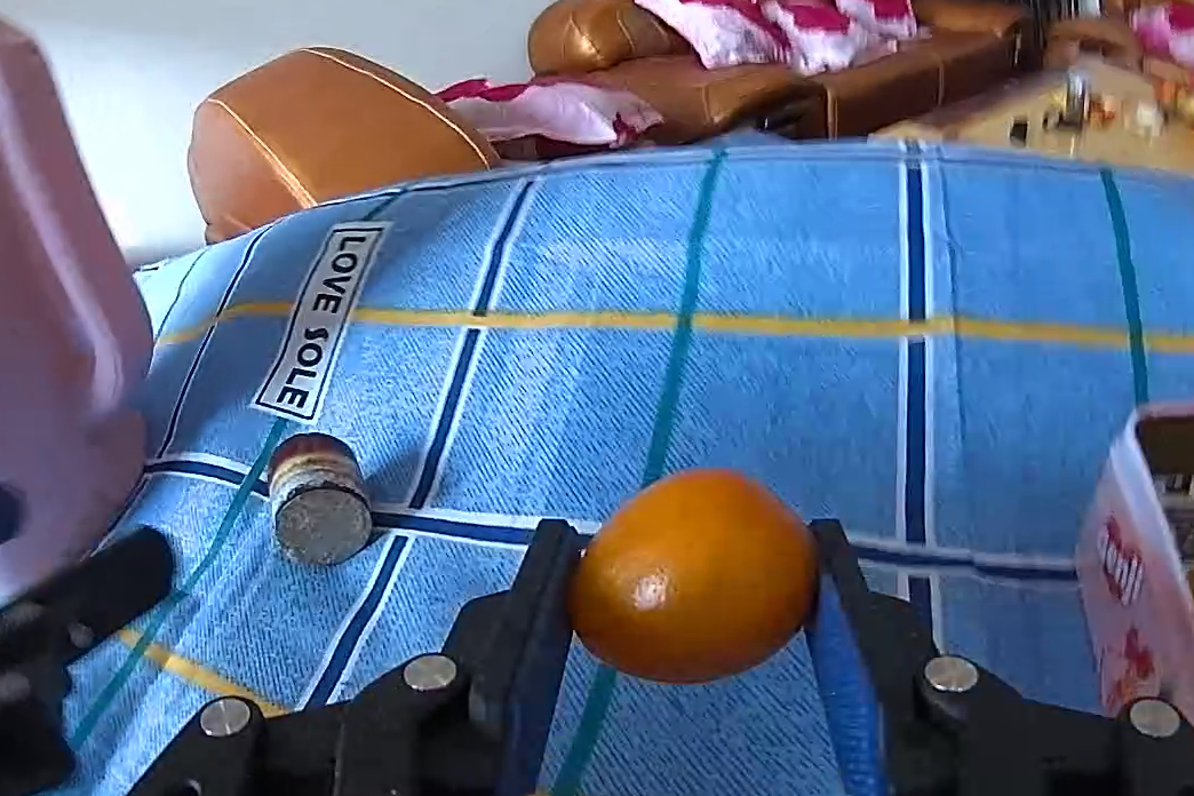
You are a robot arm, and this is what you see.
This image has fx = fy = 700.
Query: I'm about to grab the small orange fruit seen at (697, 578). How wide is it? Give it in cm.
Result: About 3.3 centimetres.
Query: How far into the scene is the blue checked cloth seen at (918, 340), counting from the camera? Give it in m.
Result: About 0.216 metres.
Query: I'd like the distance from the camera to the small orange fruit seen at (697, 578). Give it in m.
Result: About 0.097 metres.
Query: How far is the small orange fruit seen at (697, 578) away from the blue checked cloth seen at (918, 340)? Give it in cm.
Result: About 14.5 centimetres.
